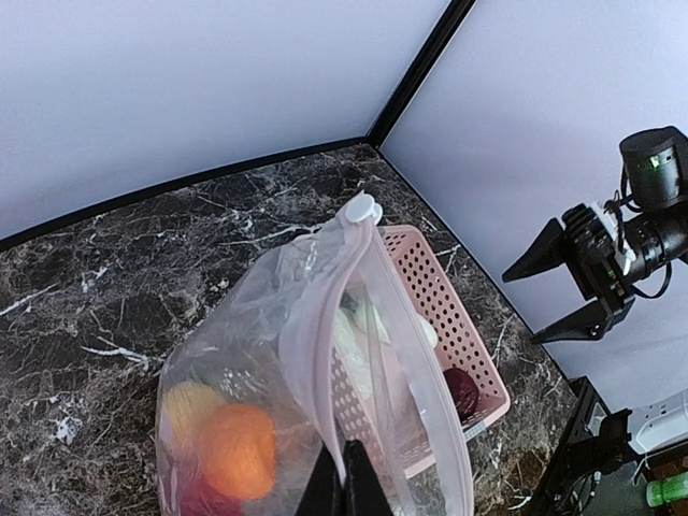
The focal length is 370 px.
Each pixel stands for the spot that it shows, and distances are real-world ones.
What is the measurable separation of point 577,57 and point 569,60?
0.018 meters

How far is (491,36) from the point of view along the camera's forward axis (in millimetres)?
568

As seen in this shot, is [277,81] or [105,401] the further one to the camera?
[277,81]

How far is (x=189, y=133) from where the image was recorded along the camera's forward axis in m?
0.484

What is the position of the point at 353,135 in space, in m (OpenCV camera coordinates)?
(0.041, -0.275, 0.791)

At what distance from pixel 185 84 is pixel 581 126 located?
632 millimetres

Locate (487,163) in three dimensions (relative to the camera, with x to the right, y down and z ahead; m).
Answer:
(0.306, -0.191, 0.679)

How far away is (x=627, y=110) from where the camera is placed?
1.462 ft

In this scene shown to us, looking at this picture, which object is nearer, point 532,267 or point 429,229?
point 532,267

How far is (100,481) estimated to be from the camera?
266mm

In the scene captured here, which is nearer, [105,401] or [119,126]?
[105,401]

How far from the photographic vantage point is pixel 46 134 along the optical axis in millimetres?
316

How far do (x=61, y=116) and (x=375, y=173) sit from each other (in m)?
0.560

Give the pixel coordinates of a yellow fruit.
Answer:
(189, 406)

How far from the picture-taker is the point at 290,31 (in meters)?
0.445

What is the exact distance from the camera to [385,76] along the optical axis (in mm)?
672

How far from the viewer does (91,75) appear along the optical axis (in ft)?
1.008

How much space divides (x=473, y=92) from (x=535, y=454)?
26.31 inches

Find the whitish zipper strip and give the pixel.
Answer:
(312, 323)
